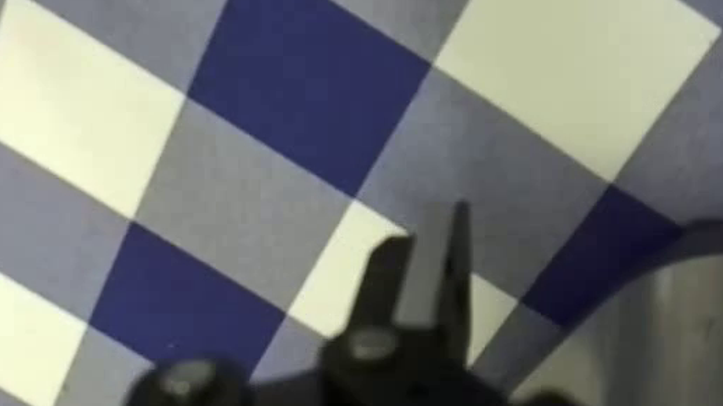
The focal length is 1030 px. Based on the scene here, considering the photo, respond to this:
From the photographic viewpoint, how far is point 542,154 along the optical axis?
0.711ft

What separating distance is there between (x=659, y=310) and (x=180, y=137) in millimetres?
119

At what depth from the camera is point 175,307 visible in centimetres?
27.9

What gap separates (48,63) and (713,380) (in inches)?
6.52

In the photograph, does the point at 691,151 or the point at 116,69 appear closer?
the point at 691,151

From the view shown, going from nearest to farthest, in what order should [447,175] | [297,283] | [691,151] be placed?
[691,151] < [447,175] < [297,283]

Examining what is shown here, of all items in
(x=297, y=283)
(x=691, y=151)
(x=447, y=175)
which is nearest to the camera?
(x=691, y=151)

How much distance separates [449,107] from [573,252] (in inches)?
1.71

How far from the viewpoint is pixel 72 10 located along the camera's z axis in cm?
24.1

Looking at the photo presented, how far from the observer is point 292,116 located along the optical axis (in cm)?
23.5

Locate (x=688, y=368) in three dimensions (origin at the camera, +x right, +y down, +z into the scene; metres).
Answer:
(0.056, 0.029, 0.174)

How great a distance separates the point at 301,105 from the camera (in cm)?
23.2

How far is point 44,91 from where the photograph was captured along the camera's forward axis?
0.26 metres

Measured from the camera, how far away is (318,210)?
24.6 cm

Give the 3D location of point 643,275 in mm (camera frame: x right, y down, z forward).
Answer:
(57, 15, 203)

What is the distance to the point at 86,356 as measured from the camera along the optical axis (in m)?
0.30

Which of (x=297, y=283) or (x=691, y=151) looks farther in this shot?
(x=297, y=283)

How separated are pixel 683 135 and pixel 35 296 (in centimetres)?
18.0

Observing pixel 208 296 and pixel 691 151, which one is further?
pixel 208 296

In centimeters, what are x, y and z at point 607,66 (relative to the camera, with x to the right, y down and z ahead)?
(4.9, -2.7, 20.0)

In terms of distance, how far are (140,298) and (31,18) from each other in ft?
0.25

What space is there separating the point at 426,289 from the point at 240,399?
3.2cm

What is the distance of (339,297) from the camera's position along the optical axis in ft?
0.85
